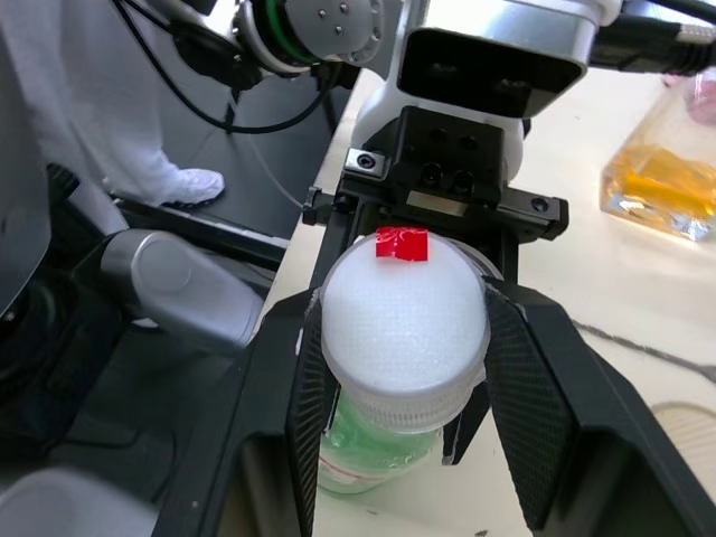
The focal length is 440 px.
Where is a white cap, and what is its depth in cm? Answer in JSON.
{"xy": [406, 327], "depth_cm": 9.0}
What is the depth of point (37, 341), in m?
0.366
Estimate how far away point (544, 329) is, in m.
0.071
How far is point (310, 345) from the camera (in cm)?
7.7
